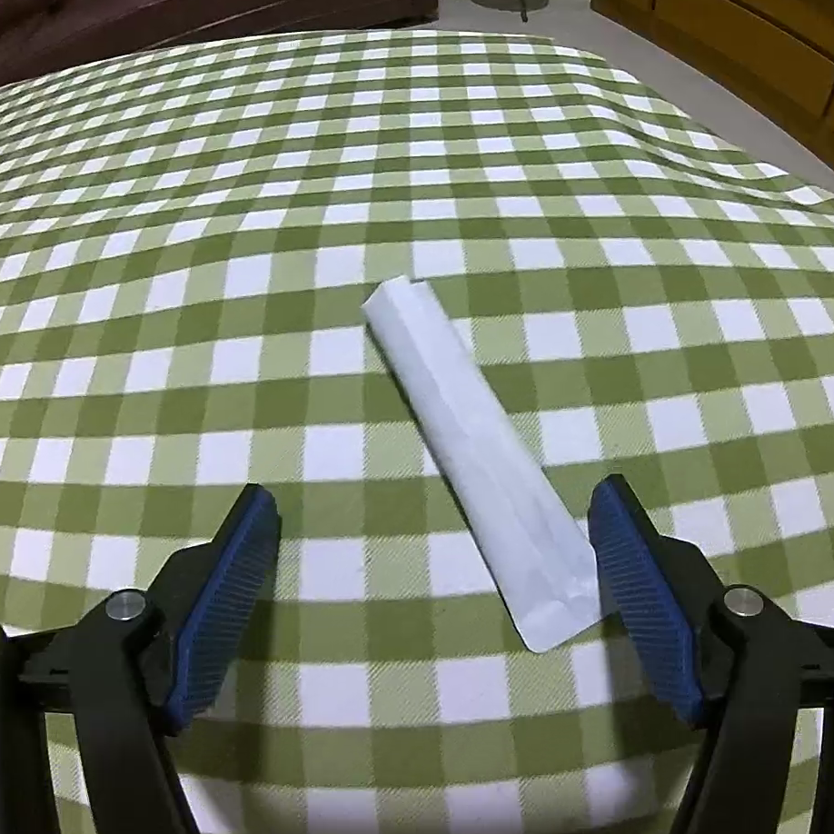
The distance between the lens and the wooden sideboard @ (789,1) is 38.4 inches.
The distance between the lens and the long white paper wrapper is 4.1 inches.
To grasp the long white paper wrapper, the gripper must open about 0.7 inches.
